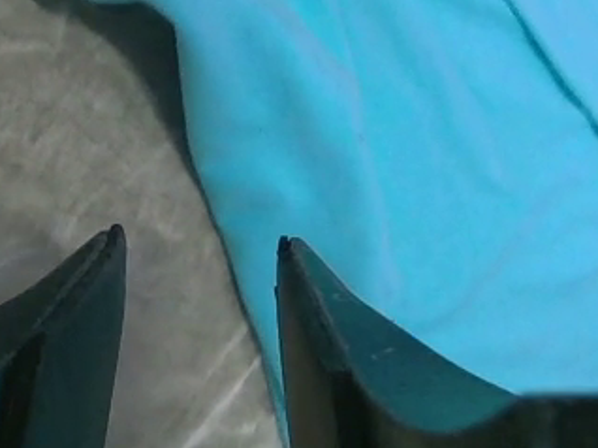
### Quick one: depth of point (403, 16), in cm?
24.2 cm

### How far is point (164, 145) from me, looking through this camera, in cm?
19.5 cm

### Tell me the distance from the viewpoint to point (81, 19). Measure in cm.
17.4 cm

### Which is closer to the camera if you compare point (412, 354) and point (209, 113)?
point (412, 354)

### Distance of point (136, 296) from the lens, in cm?
19.7 cm

### What's the distance between point (412, 354) and point (403, 16), in cm?
17.4 cm

